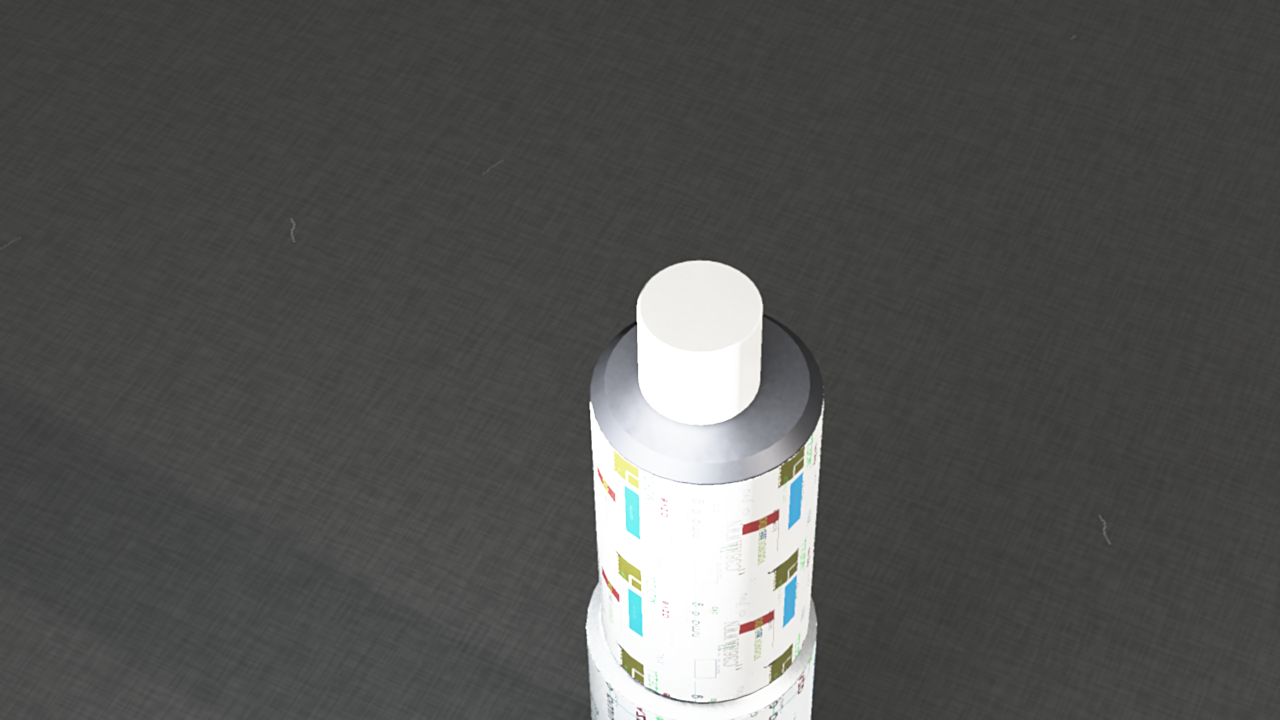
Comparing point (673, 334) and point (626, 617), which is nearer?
point (673, 334)

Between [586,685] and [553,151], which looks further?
[553,151]

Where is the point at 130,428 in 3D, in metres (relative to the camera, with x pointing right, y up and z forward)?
(-0.222, -0.030, 1.066)

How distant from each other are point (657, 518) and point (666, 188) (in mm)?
480

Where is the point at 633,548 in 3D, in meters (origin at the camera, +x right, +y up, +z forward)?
(-0.002, -0.055, 0.709)

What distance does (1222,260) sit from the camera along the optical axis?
3.669 feet

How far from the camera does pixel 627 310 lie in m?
1.105

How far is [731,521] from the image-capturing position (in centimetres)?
68.6

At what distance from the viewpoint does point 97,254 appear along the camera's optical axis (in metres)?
1.131

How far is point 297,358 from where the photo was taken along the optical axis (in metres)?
1.090

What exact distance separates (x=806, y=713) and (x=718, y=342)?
19.3 centimetres

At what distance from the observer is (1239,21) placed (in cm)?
121.9

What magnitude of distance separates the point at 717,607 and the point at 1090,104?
0.541 metres

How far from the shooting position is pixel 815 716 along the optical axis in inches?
38.13

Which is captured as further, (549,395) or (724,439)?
(549,395)

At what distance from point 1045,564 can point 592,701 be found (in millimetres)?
276

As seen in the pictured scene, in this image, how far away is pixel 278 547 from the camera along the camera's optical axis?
3.361 feet

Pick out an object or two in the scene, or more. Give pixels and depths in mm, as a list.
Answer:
- can [707,525]: 686 mm
